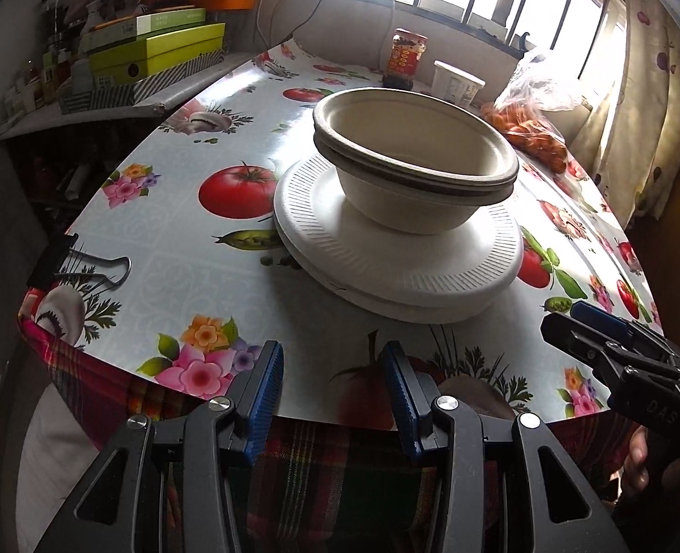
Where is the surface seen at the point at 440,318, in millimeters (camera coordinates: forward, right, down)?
(143, 53, 22)

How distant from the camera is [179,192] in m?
0.188

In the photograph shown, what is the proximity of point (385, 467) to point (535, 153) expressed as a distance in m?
0.617

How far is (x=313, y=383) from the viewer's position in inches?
5.00

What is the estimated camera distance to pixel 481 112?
0.516m

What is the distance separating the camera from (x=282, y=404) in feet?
0.386

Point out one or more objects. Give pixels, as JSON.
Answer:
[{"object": "binder clip", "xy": [76, 262]}]

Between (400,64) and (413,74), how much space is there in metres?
0.039

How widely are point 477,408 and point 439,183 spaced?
11.7 cm

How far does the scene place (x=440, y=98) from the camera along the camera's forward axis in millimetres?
501

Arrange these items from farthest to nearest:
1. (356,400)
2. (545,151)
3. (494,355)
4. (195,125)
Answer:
(545,151)
(195,125)
(494,355)
(356,400)

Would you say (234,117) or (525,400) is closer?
(525,400)

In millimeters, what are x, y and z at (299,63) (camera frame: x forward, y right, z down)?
(496, -83, -468)

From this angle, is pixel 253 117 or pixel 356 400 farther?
pixel 253 117

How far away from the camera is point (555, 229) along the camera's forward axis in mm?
280

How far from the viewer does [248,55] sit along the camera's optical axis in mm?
556

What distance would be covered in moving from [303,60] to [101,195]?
568 millimetres

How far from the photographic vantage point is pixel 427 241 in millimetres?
173
